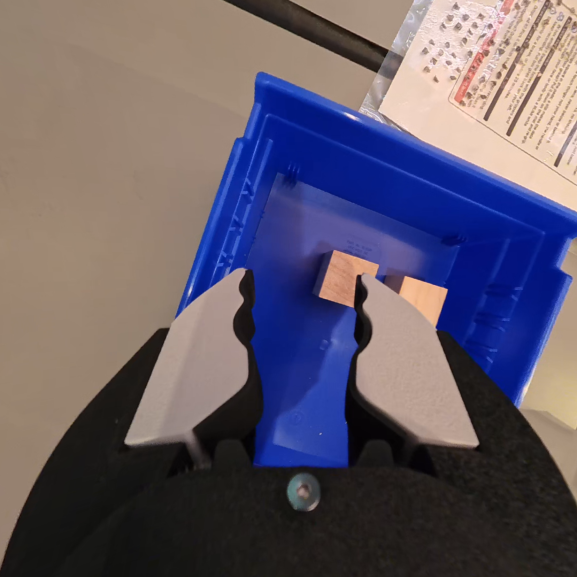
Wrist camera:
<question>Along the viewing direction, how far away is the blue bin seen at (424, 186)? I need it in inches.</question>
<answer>7.3 in.</answer>
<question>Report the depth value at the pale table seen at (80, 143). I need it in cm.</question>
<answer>24.3 cm.</answer>
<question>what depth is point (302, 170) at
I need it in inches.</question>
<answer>8.9 in.</answer>
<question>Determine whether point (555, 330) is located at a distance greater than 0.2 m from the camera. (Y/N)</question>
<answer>Y.</answer>
